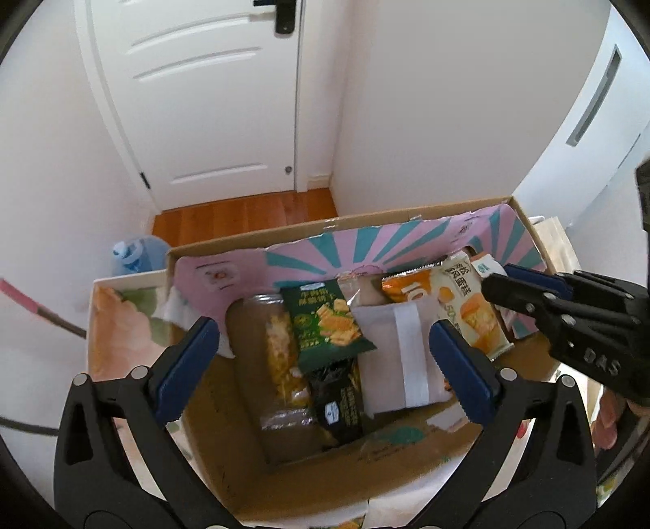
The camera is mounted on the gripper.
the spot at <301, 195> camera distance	129.5 centimetres
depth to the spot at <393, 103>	55.5 centimetres
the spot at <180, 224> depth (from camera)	113.0 centimetres
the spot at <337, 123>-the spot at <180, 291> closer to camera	The spot at <180, 291>
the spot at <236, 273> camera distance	17.8 centimetres
